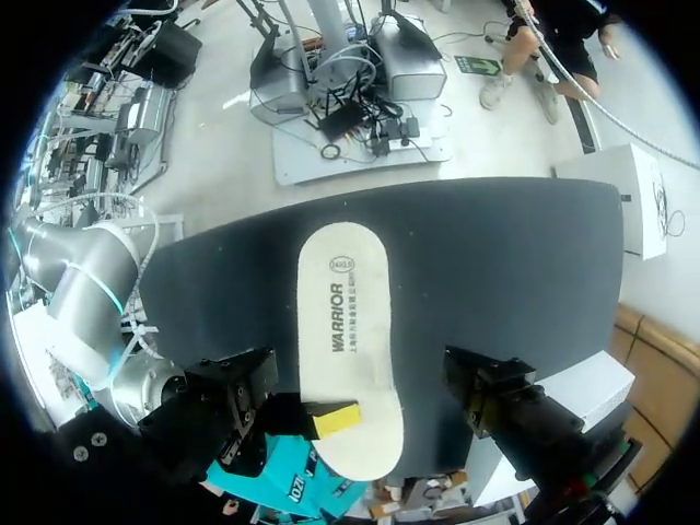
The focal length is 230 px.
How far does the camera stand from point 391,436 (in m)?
0.149

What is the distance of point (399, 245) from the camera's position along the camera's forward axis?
0.316 metres

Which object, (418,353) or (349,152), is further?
(349,152)

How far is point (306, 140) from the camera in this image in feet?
3.346

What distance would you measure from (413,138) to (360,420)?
101.3 centimetres

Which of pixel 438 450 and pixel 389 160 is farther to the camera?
pixel 389 160

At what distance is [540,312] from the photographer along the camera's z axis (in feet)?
0.912

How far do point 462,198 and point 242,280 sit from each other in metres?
0.375

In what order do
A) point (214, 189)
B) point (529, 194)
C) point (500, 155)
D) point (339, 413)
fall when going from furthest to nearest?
1. point (214, 189)
2. point (500, 155)
3. point (529, 194)
4. point (339, 413)

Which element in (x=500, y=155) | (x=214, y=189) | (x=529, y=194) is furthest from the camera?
(x=214, y=189)

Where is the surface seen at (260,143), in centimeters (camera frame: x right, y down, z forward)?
(-49.5, -65.6, 110.8)

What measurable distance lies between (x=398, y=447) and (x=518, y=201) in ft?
1.169

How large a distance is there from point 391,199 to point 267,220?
0.195 metres

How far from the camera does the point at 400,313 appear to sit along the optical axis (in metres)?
0.323

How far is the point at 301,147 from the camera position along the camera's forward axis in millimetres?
1028

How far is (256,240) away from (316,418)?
0.974ft

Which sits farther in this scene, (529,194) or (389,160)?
(389,160)

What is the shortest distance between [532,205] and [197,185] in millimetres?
1633

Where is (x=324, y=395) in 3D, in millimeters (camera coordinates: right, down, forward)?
(-20, 105, 159)

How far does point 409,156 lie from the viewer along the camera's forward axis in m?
0.900

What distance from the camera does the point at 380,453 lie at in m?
0.149

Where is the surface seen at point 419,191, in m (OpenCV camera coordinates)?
(0.098, -0.098, 0.306)

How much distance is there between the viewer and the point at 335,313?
0.538 feet
